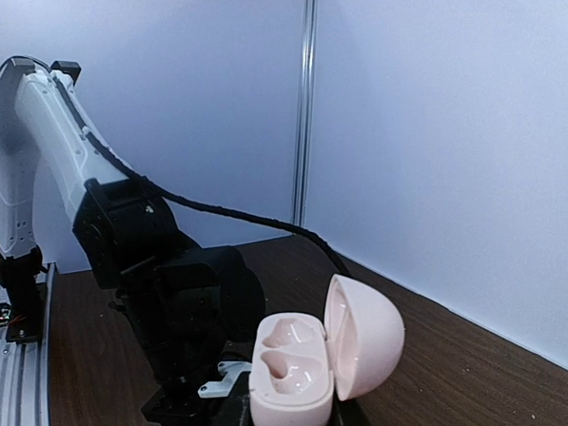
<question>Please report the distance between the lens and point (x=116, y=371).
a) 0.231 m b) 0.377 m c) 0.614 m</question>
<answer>b)</answer>
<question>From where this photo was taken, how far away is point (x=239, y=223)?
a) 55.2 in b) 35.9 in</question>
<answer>b)</answer>
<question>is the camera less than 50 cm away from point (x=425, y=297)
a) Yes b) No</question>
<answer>b)</answer>
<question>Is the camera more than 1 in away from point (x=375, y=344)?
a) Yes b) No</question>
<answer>a)</answer>
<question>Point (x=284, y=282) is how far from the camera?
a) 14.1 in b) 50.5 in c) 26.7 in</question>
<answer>c)</answer>
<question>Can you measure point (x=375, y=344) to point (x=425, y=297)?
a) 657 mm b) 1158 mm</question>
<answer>a)</answer>
